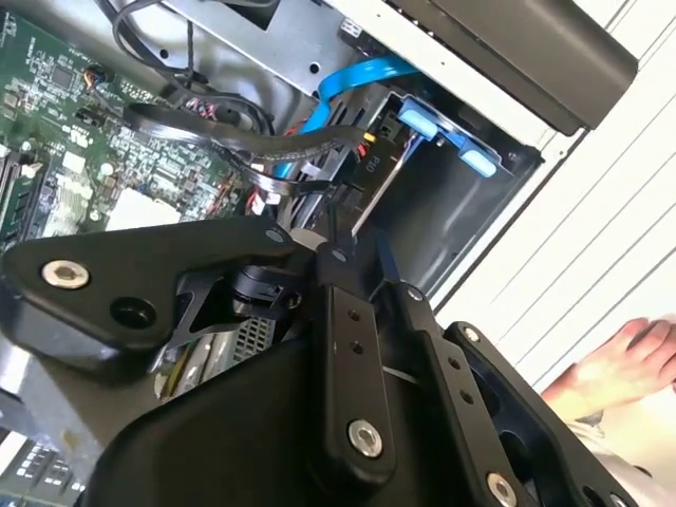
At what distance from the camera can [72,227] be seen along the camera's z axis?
32.5 centimetres

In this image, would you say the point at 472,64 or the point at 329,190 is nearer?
the point at 472,64

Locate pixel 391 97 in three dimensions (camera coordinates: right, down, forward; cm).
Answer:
(2.2, -6.3, 17.1)

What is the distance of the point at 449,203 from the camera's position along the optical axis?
0.757 feet

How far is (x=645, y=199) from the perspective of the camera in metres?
0.354

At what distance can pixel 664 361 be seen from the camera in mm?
538

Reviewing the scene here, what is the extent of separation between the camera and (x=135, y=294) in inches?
2.87

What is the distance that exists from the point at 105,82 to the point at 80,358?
10.85 inches

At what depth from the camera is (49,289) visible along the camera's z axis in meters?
0.065

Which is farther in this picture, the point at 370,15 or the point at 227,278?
the point at 370,15

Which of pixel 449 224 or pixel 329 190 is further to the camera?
pixel 449 224

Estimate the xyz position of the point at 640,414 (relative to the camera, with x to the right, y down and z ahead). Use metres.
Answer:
(0.538, 0.289, 0.732)

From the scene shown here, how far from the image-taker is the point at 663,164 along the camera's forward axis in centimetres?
34.0

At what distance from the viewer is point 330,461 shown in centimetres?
6.1

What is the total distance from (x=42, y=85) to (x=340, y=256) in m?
0.278

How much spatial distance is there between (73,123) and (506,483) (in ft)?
1.094

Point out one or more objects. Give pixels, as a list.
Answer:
- blue cable (348, 79)

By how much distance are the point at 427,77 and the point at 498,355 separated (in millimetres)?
114
